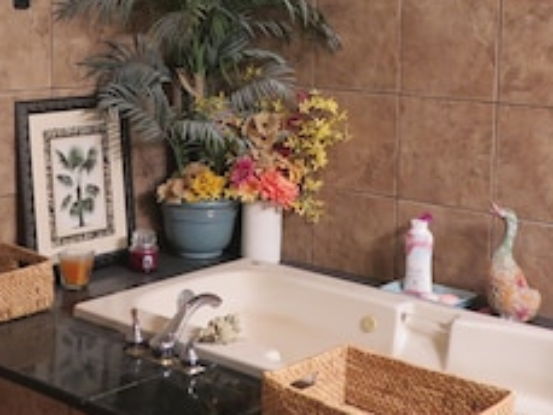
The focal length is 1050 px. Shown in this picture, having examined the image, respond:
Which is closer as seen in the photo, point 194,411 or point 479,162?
point 194,411

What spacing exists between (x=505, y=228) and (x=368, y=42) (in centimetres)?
69

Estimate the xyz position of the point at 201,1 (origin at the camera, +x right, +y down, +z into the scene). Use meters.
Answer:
(-0.22, -0.62, 3.10)

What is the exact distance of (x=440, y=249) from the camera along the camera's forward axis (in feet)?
10.3

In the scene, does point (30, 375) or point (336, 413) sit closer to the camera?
point (336, 413)

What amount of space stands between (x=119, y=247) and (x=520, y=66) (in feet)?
4.38

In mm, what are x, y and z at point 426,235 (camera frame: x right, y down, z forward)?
(411, 73, 3018)

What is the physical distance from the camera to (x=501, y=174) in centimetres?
299

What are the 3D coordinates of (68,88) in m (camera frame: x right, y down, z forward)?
(-0.64, -0.37, 3.18)

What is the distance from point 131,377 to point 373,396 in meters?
0.54

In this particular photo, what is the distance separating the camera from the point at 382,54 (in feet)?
10.4

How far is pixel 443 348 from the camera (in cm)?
284

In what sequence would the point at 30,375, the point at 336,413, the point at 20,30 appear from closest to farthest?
the point at 336,413 < the point at 30,375 < the point at 20,30

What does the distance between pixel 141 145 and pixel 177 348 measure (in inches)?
41.8

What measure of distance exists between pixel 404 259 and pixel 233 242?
60 centimetres

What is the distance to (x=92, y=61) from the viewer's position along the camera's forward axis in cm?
321

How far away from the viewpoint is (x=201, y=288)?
3.08m

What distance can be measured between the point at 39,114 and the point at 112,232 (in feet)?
1.52

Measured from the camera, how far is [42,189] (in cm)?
312

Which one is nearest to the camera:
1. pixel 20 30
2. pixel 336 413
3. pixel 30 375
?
pixel 336 413

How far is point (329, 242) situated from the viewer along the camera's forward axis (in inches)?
133

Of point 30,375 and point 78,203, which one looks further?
point 78,203

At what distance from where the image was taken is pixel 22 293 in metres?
2.78
